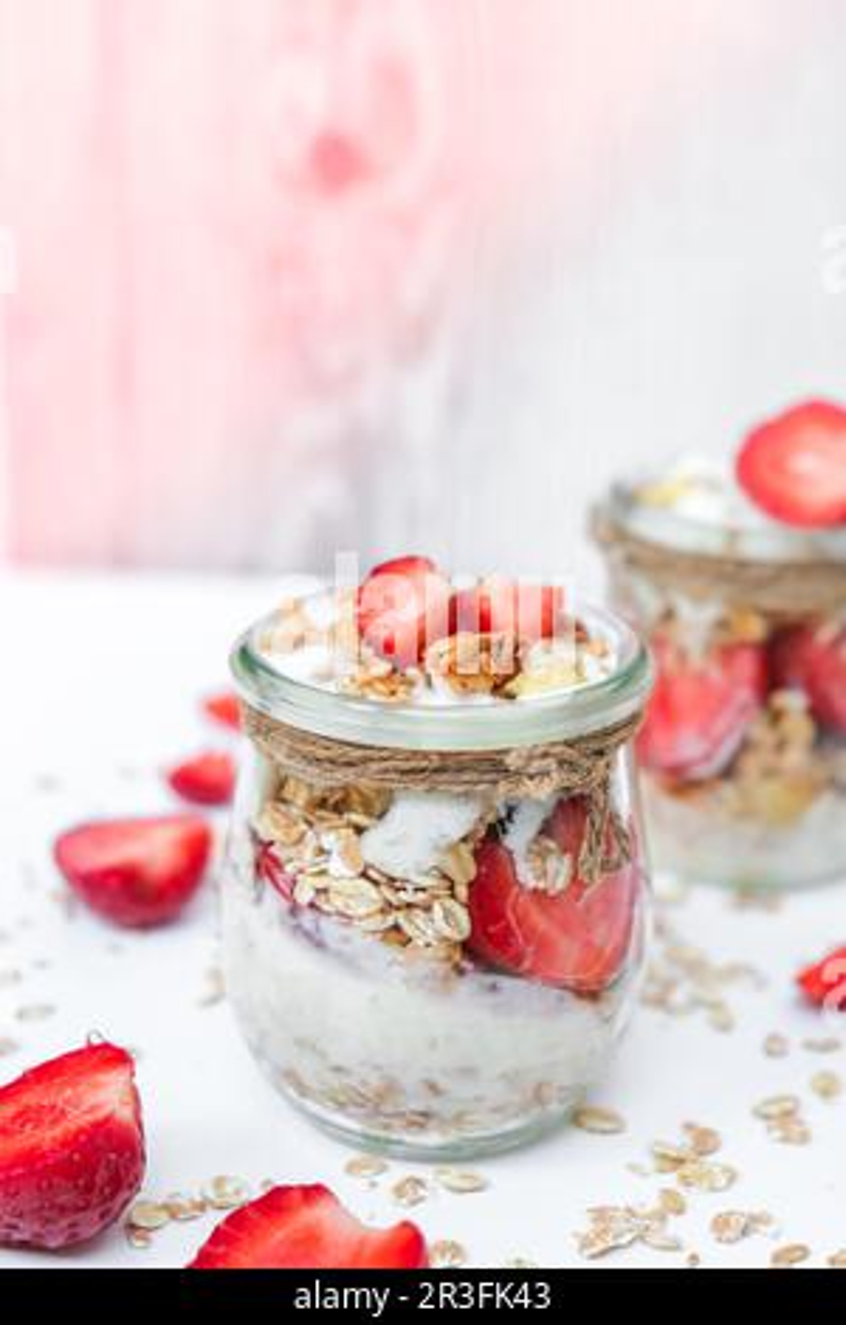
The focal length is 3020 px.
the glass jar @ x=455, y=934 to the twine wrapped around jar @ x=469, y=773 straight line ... 2.7 centimetres
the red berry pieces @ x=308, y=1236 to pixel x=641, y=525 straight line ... 20.2 centimetres
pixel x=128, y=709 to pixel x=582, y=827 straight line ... 24.5 centimetres
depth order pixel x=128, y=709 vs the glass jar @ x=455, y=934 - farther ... Pixel x=128, y=709
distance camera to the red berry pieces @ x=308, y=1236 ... 50.0 centimetres
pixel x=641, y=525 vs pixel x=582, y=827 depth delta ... 11.9 centimetres
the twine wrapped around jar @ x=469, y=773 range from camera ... 51.2 centimetres
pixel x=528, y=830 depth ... 51.8 centimetres
